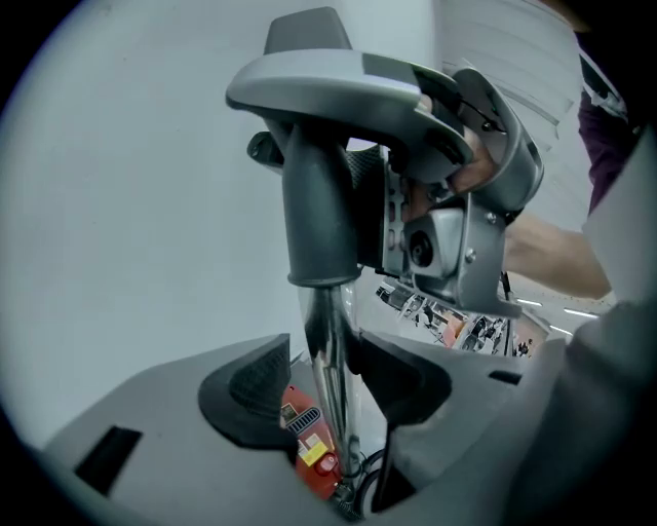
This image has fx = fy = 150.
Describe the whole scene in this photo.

A round, fisheye-style view looks past grey and black gripper jaws at a shiny metal rod with a dark grey handle. Beside the handle is a second grey device with a small camera on it, and a person's hand and forearm are behind it. The background is mostly plain pale white or grey, with a red object with a yellow patch at the bottom and a cluttered area with lights further back on the right.

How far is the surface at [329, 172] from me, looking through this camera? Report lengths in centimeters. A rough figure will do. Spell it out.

Six centimetres

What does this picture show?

It shows a gripper's jaws around a shiny metal rod with a dark grey handle, next to another grey hand-held device with a person's arm behind it.

